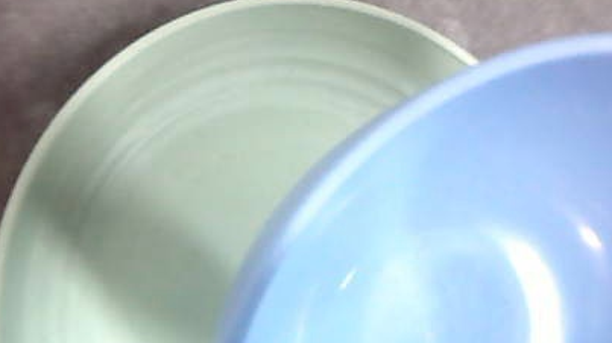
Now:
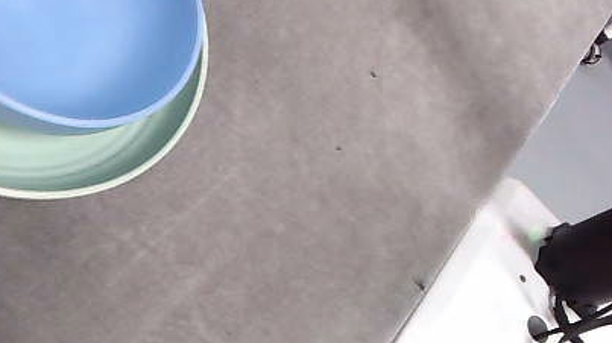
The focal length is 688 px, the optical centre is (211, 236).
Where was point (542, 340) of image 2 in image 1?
out of view
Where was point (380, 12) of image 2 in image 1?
out of view
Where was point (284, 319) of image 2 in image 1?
out of view
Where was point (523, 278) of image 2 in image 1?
out of view
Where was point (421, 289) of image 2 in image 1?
out of view
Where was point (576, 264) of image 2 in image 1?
out of view
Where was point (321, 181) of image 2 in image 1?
out of view
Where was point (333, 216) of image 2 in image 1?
out of view
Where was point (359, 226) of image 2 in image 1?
out of view
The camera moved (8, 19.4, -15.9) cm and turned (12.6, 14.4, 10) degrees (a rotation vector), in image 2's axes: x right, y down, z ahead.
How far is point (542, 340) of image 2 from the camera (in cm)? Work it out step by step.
Same point in image 1: out of view, so can't triangulate
Depth by eye ≈ 49.4 cm
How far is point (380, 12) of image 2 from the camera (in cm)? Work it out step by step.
Same point in image 1: out of view, so can't triangulate
Depth by eye ≈ 54.1 cm
